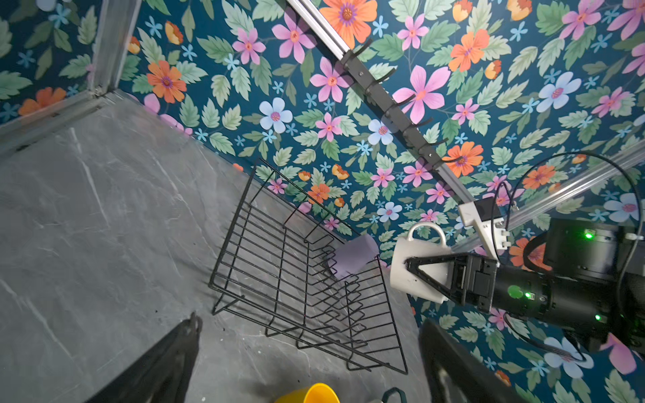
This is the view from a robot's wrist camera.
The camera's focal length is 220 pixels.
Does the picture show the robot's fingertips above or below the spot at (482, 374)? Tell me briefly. The robot's fingertips appear above the spot at (482, 374) in the picture.
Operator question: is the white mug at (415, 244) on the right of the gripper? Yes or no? Yes.
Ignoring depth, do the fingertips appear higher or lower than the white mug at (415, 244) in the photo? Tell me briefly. The fingertips are lower in the photo.
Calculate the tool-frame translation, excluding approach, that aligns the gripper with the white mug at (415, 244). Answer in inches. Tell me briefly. Move 6.5 inches right and 4.7 inches down.
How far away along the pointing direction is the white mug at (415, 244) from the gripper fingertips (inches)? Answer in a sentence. The axial distance from the jaws to the white mug at (415, 244) is 8.6 inches.
